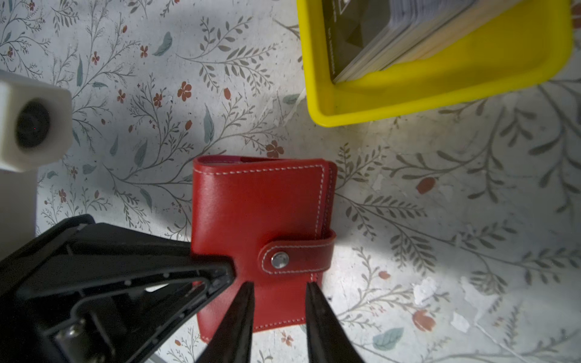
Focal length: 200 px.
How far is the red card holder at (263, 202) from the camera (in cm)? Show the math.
Actual size: about 7.7 cm
Opposite edges: (192, 248), (332, 251)
Size in the image = sqrt((332 - 192)^2 + (251 - 248)^2) = 140 px
Distance from the camera = focal length * actual size / size in the image = 200 * 7.7 / 140 = 11.0 cm
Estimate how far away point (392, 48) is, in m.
0.099
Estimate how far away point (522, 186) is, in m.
0.107
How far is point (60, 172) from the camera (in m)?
0.282
